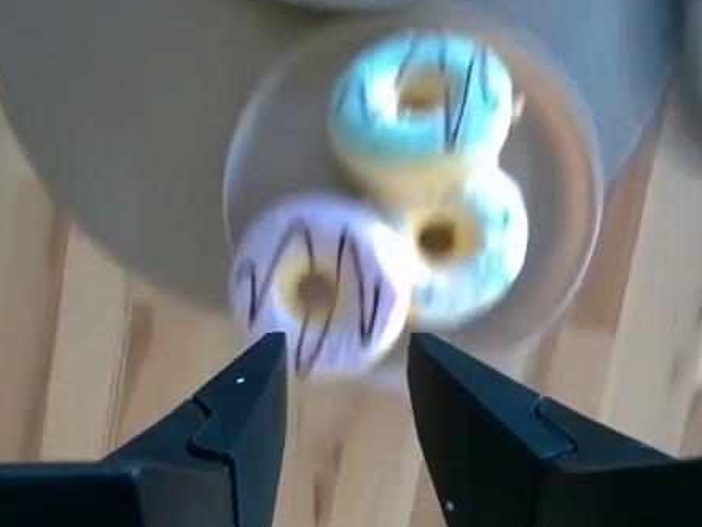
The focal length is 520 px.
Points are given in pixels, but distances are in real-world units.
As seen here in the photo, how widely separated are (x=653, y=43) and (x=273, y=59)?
199 mm

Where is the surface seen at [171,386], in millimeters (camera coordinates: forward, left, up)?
(293, 106, -72)

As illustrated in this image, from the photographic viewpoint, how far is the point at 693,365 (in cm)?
29.1

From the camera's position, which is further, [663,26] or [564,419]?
[663,26]

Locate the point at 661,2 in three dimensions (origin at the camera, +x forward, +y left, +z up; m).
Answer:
(0.281, -0.159, 0.135)

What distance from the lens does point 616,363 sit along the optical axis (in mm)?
291

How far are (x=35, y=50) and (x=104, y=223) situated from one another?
10.7cm

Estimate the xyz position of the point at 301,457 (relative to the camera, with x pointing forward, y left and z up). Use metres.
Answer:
(0.296, 0.029, -0.112)

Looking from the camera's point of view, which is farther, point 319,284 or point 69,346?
point 69,346

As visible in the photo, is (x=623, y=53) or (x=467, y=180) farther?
(x=623, y=53)

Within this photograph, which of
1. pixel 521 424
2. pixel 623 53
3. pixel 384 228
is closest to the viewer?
pixel 521 424

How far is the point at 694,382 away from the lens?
29.1 cm

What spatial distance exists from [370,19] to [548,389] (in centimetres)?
22.0

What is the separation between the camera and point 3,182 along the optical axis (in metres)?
0.286

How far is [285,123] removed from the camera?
10.92 inches

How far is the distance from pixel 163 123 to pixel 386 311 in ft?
0.545

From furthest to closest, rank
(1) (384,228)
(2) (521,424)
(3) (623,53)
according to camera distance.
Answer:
1. (3) (623,53)
2. (1) (384,228)
3. (2) (521,424)

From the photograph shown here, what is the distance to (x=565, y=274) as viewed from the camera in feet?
0.948

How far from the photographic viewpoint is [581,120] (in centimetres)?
28.0

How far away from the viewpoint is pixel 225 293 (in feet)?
0.945

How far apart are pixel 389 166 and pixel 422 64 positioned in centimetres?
5.8

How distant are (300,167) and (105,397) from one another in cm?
17.7

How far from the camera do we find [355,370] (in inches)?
9.21
